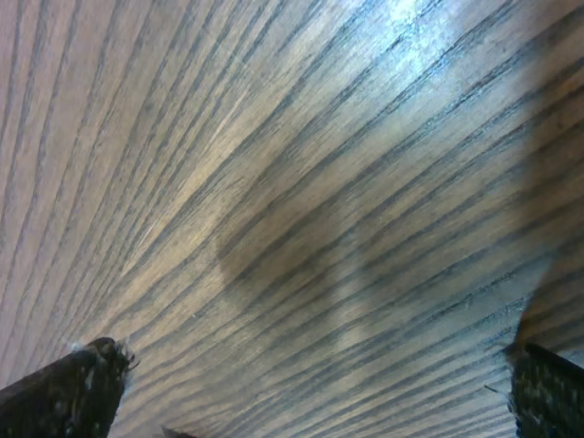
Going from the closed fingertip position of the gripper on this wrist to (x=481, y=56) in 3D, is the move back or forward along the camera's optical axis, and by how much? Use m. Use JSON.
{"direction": "back", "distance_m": 0.020}

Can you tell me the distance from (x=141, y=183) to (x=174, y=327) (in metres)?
0.059

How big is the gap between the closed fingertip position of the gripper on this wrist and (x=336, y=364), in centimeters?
3.5

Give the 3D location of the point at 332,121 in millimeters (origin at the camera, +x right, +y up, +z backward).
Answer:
(10, 23, -94)

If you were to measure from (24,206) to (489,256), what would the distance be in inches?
6.84

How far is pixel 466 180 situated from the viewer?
0.278 feet

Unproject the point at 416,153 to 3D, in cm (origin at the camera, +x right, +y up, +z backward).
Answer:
(2.8, 1.5, -8.8)

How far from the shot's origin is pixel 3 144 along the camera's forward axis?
0.157 m

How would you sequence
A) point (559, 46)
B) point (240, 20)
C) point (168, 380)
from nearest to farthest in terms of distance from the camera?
point (559, 46) < point (240, 20) < point (168, 380)

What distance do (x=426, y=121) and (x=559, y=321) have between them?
57mm

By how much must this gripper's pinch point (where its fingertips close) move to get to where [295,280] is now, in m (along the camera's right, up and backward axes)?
(-0.006, 0.016, -0.025)

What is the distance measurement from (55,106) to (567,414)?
0.163 metres

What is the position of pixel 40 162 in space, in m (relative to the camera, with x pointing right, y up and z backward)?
(-0.091, 0.021, -0.151)

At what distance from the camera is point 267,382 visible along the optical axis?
5.73 inches

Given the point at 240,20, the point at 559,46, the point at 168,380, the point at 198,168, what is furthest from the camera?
the point at 168,380

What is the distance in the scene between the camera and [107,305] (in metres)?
0.172

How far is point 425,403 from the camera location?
11.6 centimetres

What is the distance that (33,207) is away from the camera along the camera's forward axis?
16.5cm

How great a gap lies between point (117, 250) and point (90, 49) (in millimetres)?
70

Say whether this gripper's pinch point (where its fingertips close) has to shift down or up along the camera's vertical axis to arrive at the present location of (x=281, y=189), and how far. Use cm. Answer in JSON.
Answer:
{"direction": "up", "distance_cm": 4.3}

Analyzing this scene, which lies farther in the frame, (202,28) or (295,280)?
(295,280)

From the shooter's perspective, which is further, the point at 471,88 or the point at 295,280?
the point at 295,280

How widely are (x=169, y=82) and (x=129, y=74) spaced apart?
0.014m

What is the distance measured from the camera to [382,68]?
8.4cm

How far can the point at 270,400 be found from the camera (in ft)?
0.489

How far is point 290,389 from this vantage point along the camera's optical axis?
14.1 centimetres

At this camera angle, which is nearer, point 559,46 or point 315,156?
point 559,46
